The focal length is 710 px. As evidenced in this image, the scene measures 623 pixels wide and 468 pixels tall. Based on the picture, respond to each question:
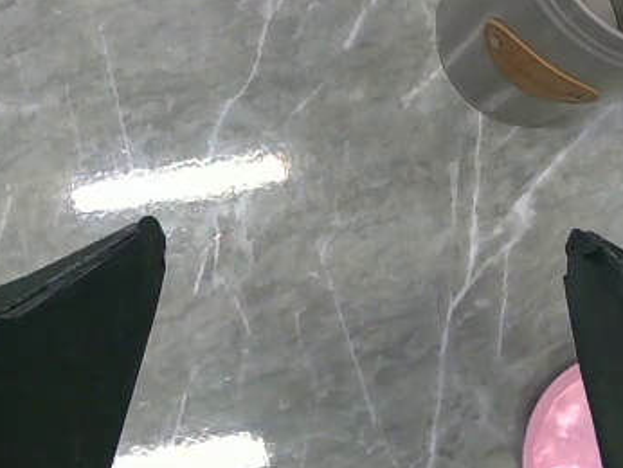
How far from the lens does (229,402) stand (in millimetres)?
371

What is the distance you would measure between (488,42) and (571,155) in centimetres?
11.2

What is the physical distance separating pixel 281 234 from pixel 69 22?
0.155 meters

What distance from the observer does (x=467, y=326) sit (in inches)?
14.80

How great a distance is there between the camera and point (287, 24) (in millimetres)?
373

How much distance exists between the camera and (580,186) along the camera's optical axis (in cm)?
37.9

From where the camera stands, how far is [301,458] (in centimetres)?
37.2

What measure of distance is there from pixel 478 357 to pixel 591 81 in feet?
0.547

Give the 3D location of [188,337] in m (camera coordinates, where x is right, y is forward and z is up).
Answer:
(-0.061, 0.370, -0.051)

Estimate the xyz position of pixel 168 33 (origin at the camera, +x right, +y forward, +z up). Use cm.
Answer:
(-7.5, 37.1, 10.6)

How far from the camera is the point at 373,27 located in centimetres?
37.5

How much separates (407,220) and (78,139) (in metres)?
0.174

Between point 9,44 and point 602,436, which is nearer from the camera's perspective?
point 602,436

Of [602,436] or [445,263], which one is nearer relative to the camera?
[602,436]

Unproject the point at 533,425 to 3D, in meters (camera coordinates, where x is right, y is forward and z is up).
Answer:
(0.113, 0.359, -0.097)

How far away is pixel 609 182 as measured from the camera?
0.380 m

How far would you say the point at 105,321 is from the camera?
12.9 cm

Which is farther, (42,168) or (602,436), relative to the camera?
(42,168)

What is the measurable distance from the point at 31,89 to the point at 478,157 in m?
0.235

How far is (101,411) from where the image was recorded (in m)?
0.129

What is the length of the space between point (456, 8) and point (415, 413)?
0.209 metres
